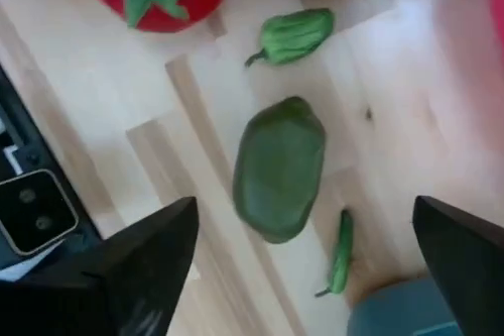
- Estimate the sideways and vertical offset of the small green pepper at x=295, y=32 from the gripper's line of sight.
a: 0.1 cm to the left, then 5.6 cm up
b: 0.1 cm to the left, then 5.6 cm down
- a
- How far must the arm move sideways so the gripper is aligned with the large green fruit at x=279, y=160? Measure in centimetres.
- 0.9 cm to the left
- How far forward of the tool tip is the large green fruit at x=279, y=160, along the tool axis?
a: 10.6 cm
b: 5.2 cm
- b
